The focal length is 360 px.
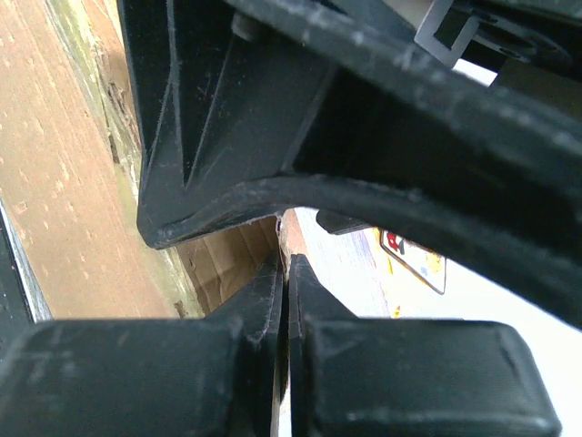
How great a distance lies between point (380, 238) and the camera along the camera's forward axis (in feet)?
1.744

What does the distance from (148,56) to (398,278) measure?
1.729 feet

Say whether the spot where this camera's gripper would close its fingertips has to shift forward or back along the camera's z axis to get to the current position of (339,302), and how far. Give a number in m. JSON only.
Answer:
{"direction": "back", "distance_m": 0.058}

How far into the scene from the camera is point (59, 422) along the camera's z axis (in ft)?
0.094

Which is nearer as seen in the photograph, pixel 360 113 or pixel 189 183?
pixel 360 113

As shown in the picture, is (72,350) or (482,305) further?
(482,305)

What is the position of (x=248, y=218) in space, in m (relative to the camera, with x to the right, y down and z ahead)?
(-0.010, 0.000, 0.083)

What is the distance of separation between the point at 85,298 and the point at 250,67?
0.461 feet

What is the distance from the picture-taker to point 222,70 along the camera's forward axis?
7.5 cm

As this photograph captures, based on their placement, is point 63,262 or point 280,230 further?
point 63,262

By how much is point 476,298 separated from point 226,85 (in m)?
0.826

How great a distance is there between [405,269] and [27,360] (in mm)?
580

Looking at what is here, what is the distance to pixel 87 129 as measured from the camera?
0.132 metres

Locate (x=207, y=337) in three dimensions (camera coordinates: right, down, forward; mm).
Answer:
(-8, 11, 33)

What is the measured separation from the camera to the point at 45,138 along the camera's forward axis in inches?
5.71

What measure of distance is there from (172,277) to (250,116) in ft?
0.248

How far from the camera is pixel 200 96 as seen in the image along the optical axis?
7.7cm

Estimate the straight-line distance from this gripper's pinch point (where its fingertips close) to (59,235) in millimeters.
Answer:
103

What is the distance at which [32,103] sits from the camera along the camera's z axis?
142 millimetres

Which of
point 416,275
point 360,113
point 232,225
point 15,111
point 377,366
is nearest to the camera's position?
point 377,366

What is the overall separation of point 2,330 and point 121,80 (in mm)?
200

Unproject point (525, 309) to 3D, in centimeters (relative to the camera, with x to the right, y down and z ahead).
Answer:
(46.5, 18.1, 70.4)

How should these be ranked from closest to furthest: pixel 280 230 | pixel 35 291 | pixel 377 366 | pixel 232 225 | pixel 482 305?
1. pixel 377 366
2. pixel 232 225
3. pixel 280 230
4. pixel 35 291
5. pixel 482 305

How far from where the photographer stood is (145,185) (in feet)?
0.353

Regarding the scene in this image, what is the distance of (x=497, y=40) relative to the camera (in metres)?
0.088

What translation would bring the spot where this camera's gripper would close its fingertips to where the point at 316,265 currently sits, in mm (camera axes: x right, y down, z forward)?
(33, 41, 300)

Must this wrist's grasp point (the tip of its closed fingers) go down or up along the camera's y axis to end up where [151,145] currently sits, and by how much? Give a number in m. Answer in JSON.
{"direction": "up", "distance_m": 0.039}
